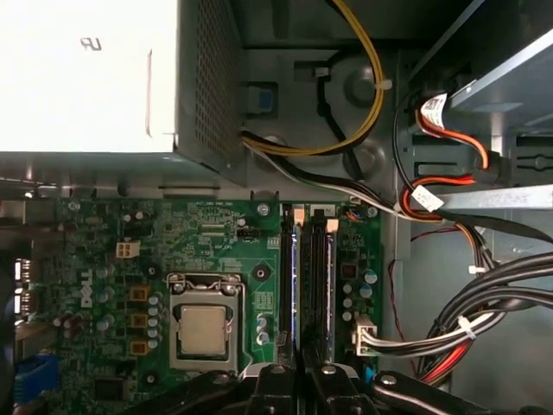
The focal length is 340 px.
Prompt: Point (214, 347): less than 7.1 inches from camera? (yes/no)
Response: No

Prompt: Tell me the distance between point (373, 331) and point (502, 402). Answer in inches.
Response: About 5.1 inches

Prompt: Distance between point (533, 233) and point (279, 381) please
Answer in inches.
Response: About 5.5 inches

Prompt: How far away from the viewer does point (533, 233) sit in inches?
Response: About 6.2 inches

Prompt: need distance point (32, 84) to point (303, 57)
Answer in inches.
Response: About 7.4 inches

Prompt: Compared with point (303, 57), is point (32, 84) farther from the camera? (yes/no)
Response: No

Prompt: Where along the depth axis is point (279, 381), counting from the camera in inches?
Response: About 3.8 inches

